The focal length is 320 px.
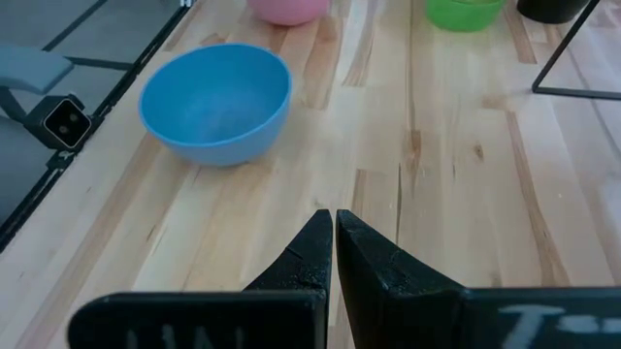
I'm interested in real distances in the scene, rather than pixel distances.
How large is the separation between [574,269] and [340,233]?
281 mm

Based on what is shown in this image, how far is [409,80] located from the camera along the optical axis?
41.2 centimetres

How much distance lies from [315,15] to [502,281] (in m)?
0.424

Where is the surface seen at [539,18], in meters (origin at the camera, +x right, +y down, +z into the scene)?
(0.348, -0.239, 0.474)

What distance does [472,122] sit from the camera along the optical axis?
365 millimetres

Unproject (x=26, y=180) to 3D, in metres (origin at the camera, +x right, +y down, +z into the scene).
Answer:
(-0.309, 0.004, 0.343)

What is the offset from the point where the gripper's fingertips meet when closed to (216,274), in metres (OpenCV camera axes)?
(-0.091, 0.067, 0.166)

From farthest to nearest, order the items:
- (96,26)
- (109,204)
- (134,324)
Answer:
(96,26) → (109,204) → (134,324)

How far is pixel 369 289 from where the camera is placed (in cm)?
7.1

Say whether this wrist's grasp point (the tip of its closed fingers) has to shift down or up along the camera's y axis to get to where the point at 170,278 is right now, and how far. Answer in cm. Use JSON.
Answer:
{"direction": "down", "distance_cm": 7.0}

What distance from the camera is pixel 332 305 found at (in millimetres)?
256

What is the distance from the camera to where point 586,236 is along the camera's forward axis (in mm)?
280

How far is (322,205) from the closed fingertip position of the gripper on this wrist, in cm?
20.2

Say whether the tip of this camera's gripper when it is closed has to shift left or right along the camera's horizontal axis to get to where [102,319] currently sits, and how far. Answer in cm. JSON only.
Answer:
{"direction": "left", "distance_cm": 3.3}

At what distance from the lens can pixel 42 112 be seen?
0.326 m

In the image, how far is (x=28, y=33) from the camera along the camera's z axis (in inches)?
85.52

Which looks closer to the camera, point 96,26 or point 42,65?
point 42,65

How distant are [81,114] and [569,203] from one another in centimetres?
52.2

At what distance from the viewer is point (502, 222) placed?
0.955 feet

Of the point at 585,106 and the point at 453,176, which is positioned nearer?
the point at 453,176

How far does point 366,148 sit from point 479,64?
0.220 meters

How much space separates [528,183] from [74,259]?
442mm

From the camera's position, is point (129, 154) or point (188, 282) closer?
point (188, 282)

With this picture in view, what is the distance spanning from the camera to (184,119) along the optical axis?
1.174ft

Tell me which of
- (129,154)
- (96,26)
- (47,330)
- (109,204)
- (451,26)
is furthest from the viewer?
(96,26)

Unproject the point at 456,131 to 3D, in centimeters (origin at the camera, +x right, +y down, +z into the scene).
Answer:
(16.7, -5.2, 35.8)

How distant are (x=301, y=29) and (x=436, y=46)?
0.204 meters
